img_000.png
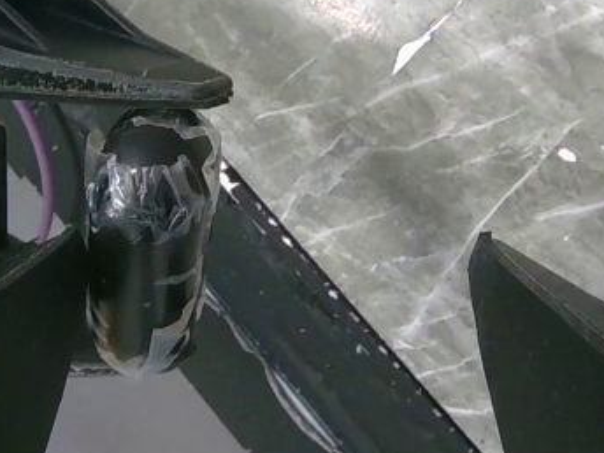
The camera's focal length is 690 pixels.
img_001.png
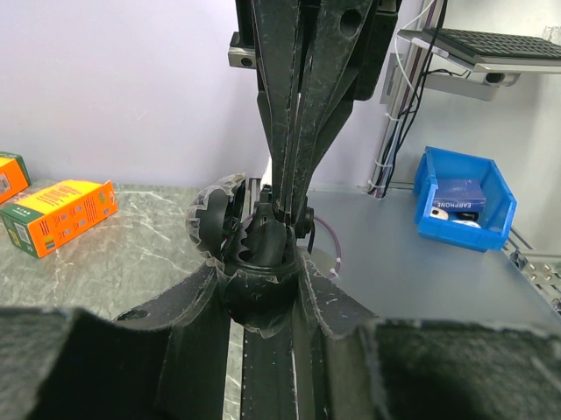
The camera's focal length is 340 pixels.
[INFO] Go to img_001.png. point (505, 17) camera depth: 71.1 cm
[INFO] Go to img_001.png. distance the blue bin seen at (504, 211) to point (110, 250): 71.2 cm
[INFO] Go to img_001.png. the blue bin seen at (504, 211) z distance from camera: 63.7 cm
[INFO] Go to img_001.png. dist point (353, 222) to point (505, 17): 53.6 cm
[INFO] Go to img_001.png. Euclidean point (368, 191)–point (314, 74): 72.5 cm
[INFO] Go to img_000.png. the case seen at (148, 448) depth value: 46.0 cm
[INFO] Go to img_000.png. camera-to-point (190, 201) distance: 13.6 cm
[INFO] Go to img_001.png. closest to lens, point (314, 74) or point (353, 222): point (314, 74)
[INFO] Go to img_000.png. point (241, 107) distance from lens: 37.7 cm
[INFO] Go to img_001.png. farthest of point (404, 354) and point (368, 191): point (368, 191)
